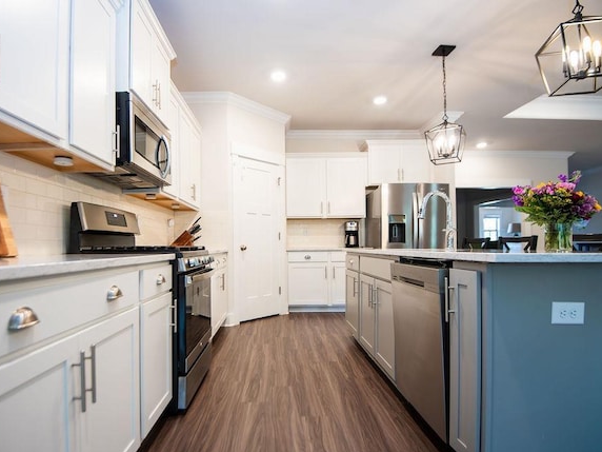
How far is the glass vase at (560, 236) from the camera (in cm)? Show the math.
Edges: (558, 223), (558, 252)
Real size ≈ 13.3 cm
Size in the image = 252 − 223 = 29 px
Focal length ≈ 320 px
Depth = focal length × real size / size in the image = 320 × 13.3 / 29 = 146.8 cm
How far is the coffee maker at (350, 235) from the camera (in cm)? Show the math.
Edges: (351, 220), (351, 247)
Real size ≈ 41.5 cm
Size in the image = 247 − 220 = 27 px
Depth = focal length × real size / size in the image = 320 × 41.5 / 27 = 491.9 cm
